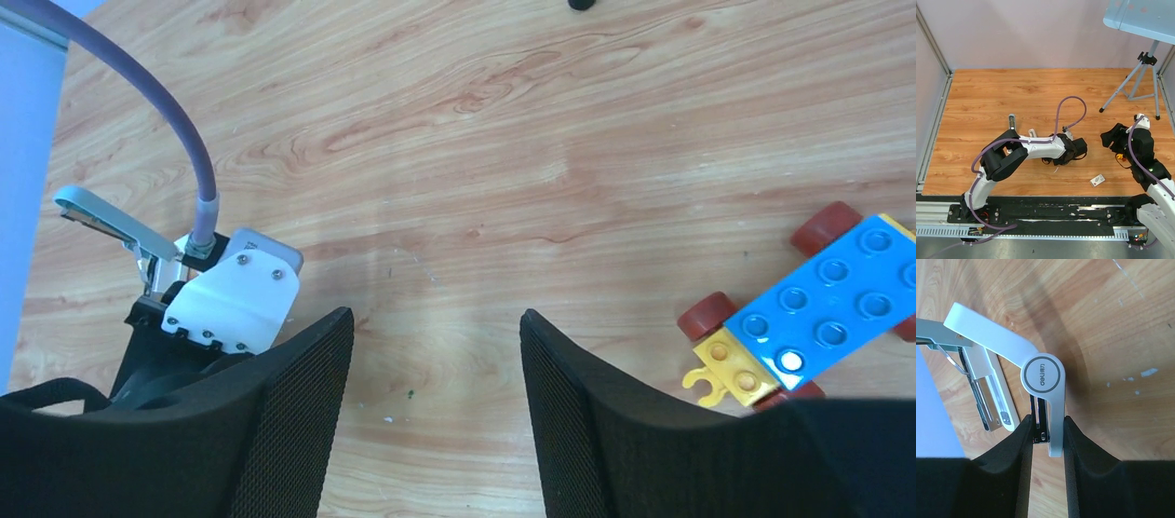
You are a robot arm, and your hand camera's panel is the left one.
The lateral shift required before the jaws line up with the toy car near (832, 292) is 141 millimeters to the right.
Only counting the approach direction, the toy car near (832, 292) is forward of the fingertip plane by 16 millimeters.
